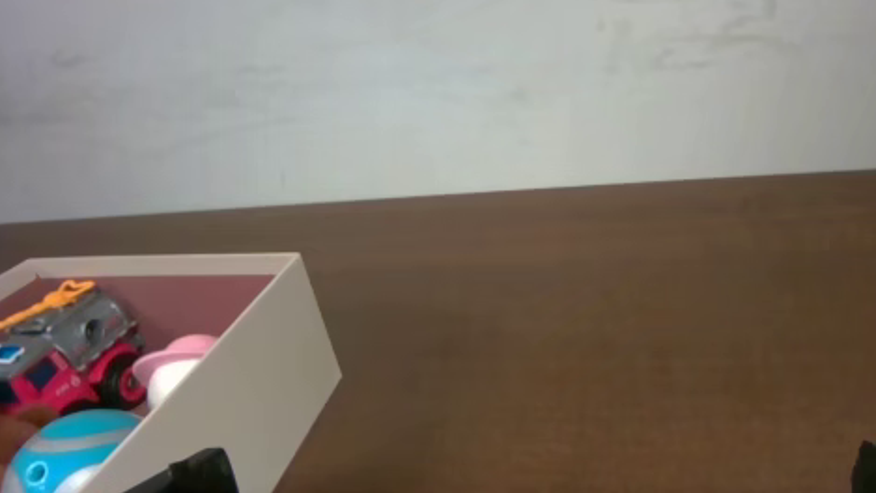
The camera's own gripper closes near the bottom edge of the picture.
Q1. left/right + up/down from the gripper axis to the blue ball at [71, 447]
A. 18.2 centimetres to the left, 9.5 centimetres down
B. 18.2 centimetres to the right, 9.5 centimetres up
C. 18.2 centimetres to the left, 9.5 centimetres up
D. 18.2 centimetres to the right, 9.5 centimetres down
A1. A

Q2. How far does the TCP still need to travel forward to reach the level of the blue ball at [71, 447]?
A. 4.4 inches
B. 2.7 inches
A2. A

